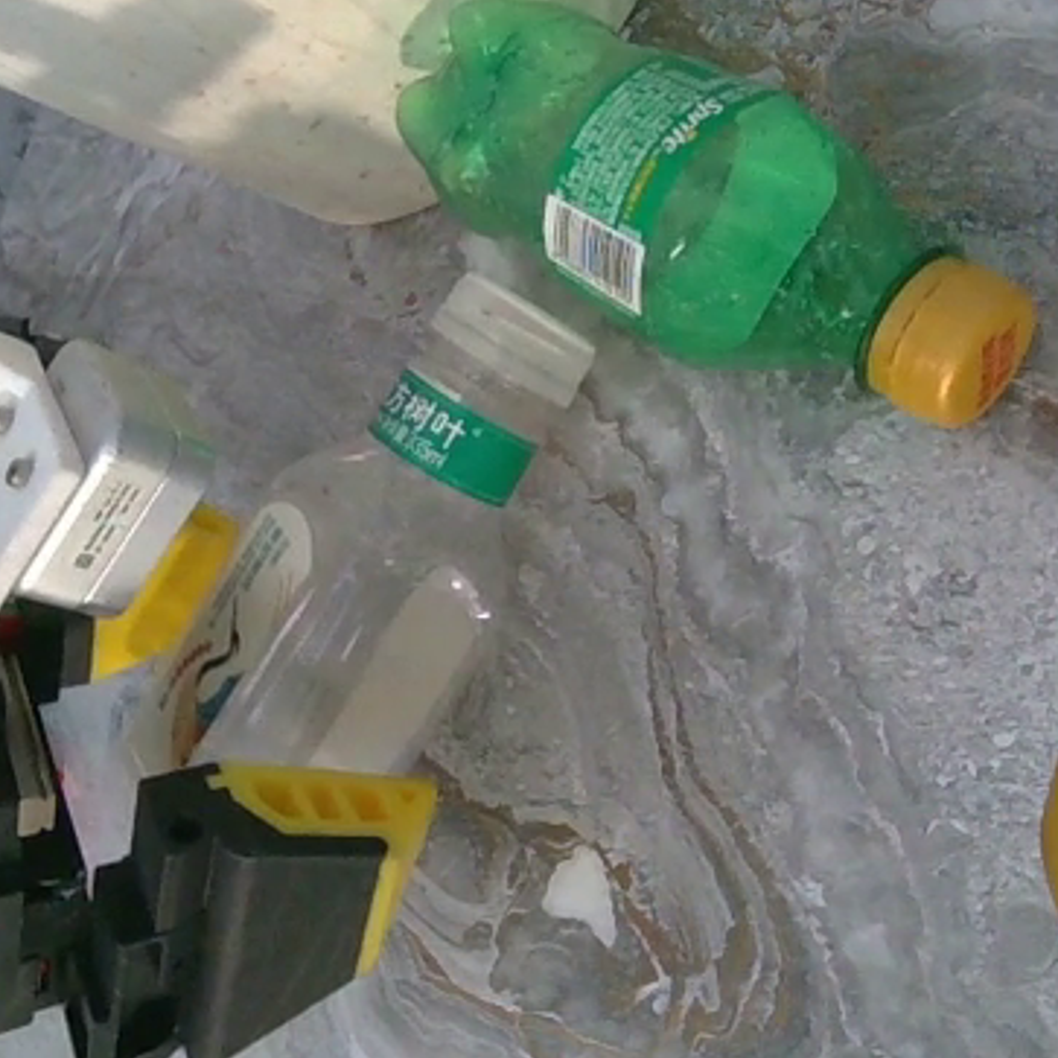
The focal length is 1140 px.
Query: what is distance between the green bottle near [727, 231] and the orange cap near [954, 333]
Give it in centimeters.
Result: Somewhere around 4.8cm.
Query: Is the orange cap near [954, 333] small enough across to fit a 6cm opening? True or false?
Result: True.
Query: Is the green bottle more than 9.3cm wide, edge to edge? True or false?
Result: False.
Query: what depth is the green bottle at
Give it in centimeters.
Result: About 22.7cm from the camera.
